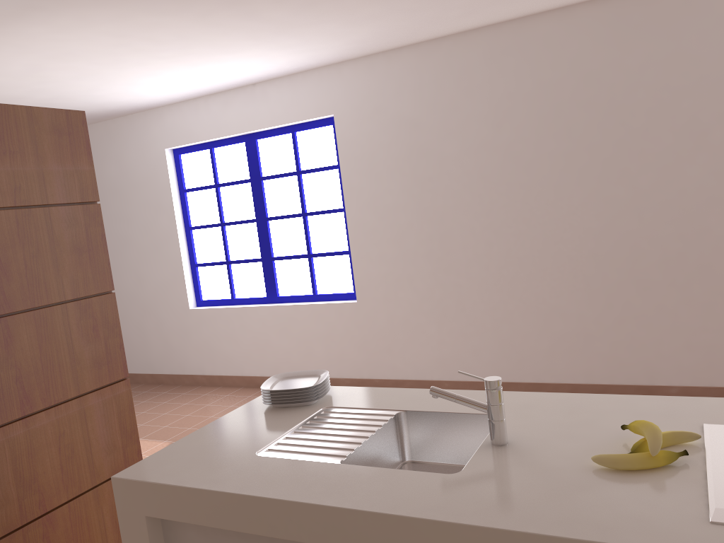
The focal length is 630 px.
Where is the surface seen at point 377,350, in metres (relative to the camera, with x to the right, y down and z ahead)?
(0.12, 0.61, 4.82)

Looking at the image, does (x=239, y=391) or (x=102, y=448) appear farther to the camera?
(x=239, y=391)

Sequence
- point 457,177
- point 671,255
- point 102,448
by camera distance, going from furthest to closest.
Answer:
point 457,177 → point 671,255 → point 102,448

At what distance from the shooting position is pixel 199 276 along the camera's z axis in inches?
224

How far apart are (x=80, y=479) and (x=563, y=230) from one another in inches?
121

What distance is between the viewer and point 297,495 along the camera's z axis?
4.79ft

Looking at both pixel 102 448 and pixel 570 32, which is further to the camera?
pixel 570 32

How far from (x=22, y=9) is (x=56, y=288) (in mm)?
1299

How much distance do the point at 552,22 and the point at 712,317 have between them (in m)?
2.04

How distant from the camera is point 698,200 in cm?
369

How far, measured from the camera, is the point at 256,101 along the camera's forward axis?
16.4 ft

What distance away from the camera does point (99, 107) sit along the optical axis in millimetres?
5153

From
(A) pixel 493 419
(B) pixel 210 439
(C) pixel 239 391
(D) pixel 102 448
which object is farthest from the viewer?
(C) pixel 239 391

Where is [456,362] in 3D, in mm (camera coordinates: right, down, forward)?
(684, 658, 4543)

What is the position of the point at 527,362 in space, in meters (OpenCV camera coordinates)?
(1.13, 0.62, 4.31)

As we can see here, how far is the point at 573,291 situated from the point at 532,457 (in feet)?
9.13

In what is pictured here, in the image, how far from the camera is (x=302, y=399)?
2121 mm

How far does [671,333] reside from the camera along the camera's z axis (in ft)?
12.7

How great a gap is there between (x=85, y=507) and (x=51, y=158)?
4.78 feet

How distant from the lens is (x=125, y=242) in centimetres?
589

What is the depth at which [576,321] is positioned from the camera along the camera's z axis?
13.5 feet

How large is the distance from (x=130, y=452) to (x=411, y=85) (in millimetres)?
2974

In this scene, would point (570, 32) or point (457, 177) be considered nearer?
point (570, 32)
